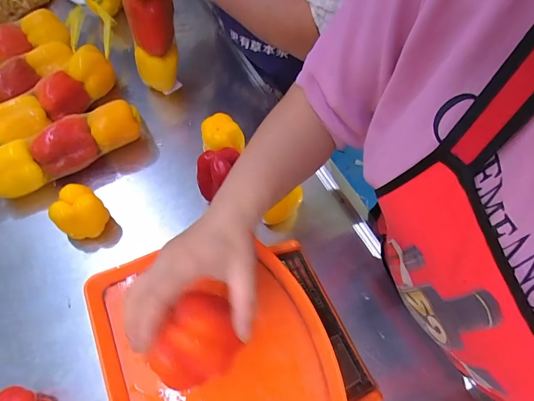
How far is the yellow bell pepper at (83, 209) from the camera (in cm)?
51.0
